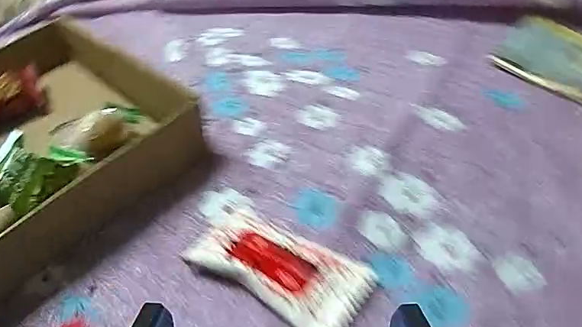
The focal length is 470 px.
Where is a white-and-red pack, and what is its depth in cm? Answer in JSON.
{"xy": [318, 289], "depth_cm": 18.0}
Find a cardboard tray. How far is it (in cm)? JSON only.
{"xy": [85, 75], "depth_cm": 32.9}
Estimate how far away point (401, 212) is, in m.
0.214
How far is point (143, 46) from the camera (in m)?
0.343
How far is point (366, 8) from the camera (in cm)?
37.3
